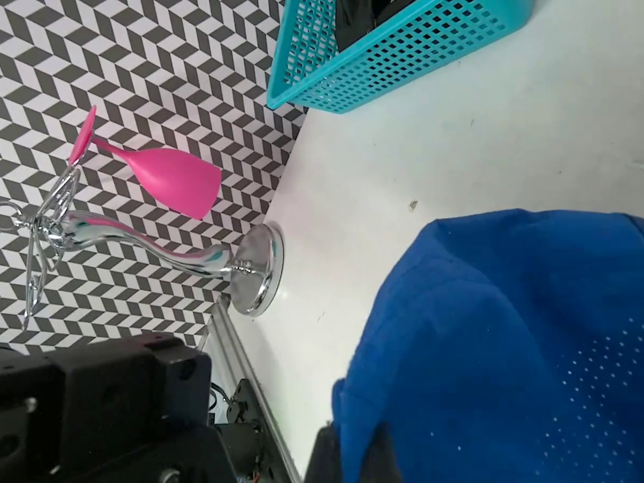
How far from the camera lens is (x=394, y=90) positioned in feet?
1.43

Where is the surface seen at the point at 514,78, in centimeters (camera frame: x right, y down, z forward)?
(17.1, -13.6, 31.7)

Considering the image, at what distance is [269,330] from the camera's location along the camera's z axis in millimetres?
525

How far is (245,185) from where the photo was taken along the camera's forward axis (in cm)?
66.5

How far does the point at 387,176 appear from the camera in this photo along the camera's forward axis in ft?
1.35

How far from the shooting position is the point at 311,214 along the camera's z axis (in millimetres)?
513

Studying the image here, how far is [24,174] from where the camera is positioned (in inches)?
19.34

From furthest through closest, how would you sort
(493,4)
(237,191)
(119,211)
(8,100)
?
1. (237,191)
2. (119,211)
3. (8,100)
4. (493,4)

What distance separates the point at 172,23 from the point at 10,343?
54.0 centimetres

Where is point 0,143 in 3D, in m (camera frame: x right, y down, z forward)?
(-0.430, -0.122, 0.465)

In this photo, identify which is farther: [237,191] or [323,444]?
[237,191]

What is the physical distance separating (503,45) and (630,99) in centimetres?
12.4

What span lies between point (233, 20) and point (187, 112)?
15.3 centimetres

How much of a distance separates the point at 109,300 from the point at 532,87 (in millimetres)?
675

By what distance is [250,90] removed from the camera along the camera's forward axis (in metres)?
0.60

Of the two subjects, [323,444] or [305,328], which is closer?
[323,444]

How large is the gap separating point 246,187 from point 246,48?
0.22 m

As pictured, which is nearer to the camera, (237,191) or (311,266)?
(311,266)

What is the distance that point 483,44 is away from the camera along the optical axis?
0.34 meters

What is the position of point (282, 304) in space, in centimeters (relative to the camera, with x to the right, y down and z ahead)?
(-5.5, 8.3, 51.4)

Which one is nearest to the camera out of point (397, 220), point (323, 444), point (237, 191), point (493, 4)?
point (323, 444)

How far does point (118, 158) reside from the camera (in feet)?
1.77

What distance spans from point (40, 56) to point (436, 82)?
49.7 centimetres
